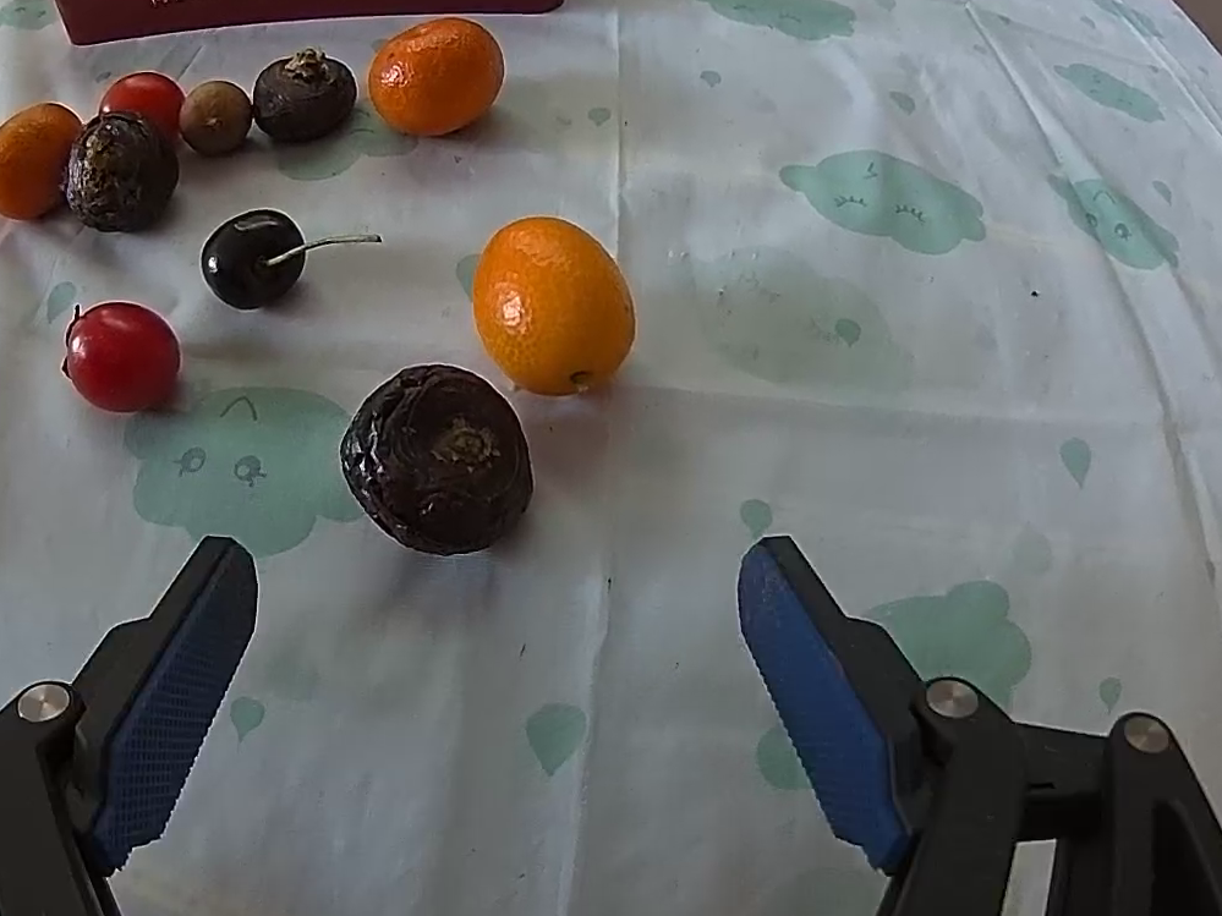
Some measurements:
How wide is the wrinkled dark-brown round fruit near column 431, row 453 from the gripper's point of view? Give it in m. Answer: For the wrinkled dark-brown round fruit near column 431, row 453, the width is 0.038 metres.
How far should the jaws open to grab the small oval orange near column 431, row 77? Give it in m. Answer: Side to side, the width of the small oval orange near column 431, row 77 is about 0.042 metres.
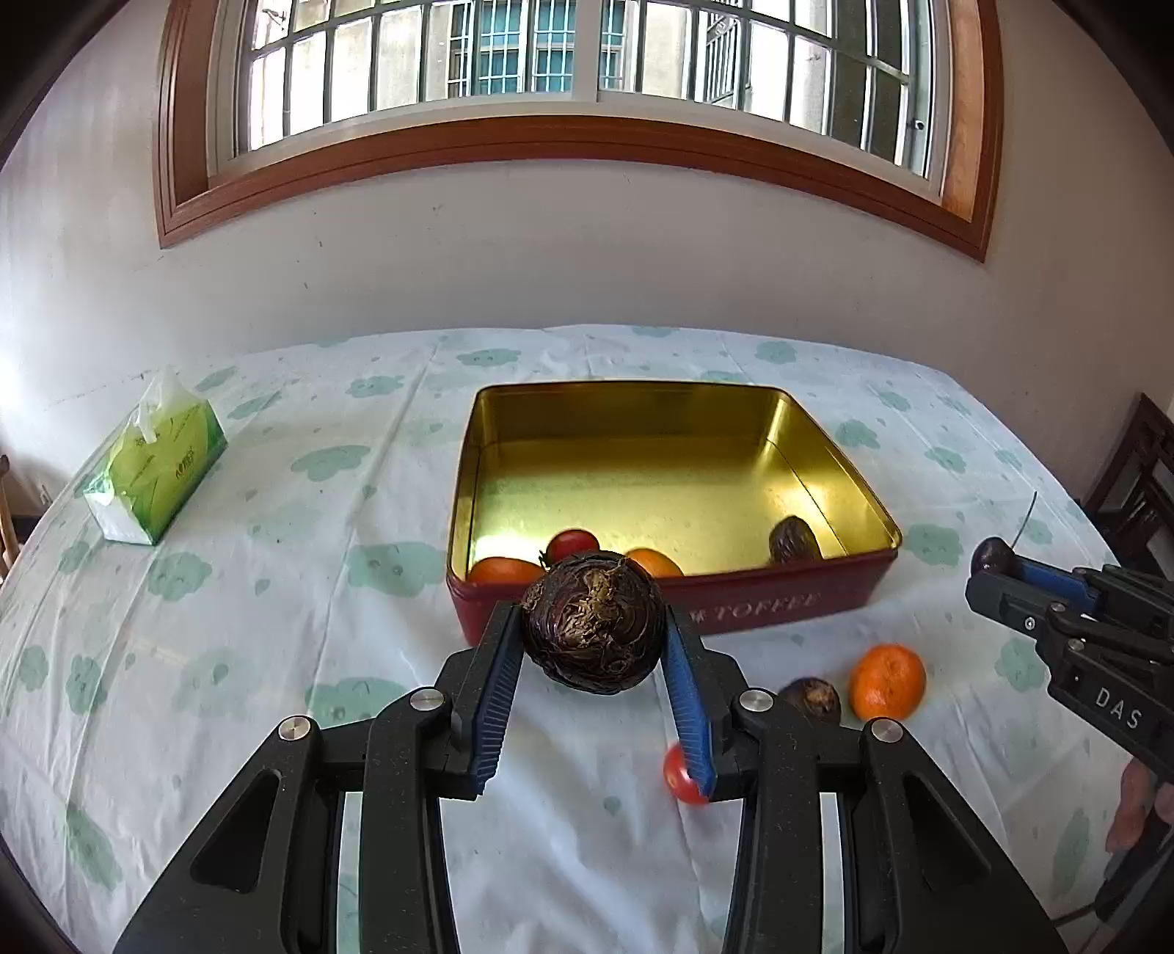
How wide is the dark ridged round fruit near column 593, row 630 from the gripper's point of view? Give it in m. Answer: For the dark ridged round fruit near column 593, row 630, the width is 0.036 metres.
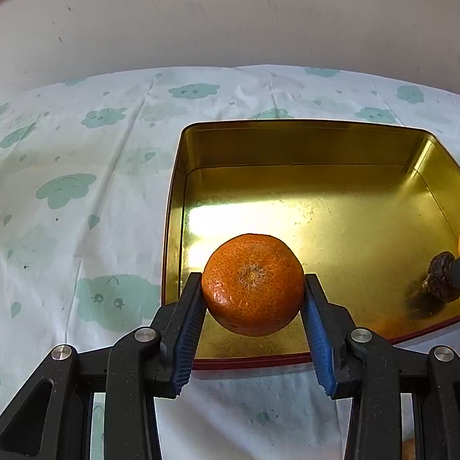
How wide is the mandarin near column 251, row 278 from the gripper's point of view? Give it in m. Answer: For the mandarin near column 251, row 278, the width is 0.039 metres.
